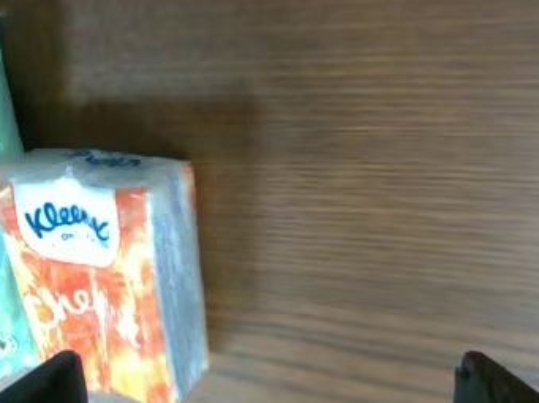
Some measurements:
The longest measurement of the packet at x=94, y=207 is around 7 centimeters.
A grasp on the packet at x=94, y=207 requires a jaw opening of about 5 centimeters.
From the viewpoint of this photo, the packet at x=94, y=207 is 13 centimeters away.
